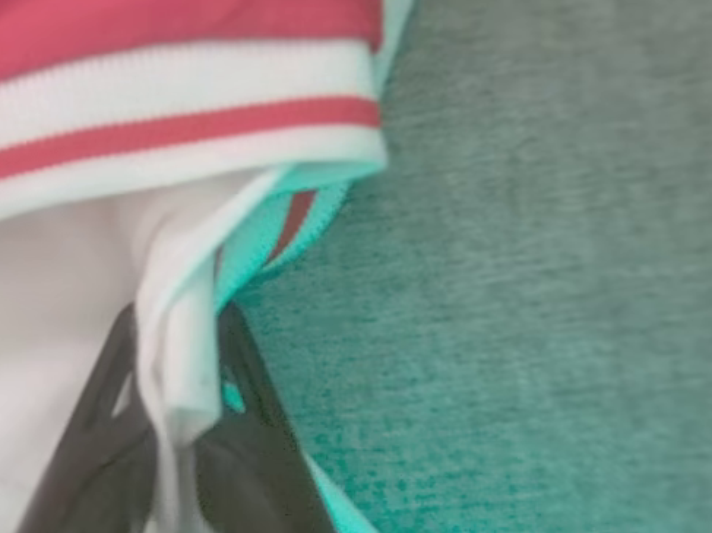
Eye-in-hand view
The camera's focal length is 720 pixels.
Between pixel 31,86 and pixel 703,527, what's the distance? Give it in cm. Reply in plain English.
approx 10.2 centimeters
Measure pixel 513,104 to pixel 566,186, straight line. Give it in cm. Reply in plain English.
Roughly 1.3 centimeters.
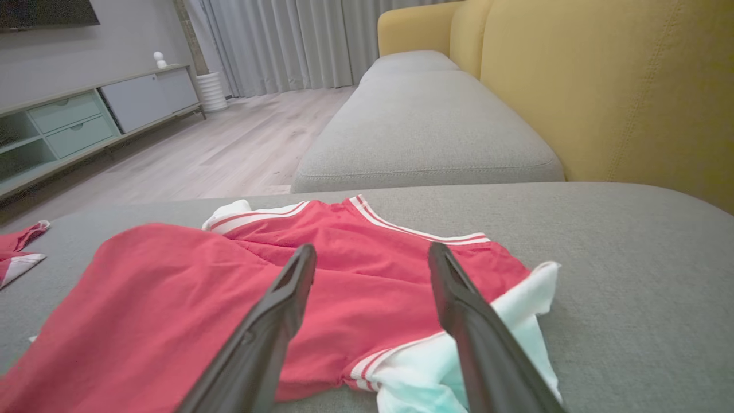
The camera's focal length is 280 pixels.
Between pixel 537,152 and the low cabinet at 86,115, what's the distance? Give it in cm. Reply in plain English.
approx 245.4 centimeters
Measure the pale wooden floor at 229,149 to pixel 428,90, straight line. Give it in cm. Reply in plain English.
Roughly 146.8 centimeters.
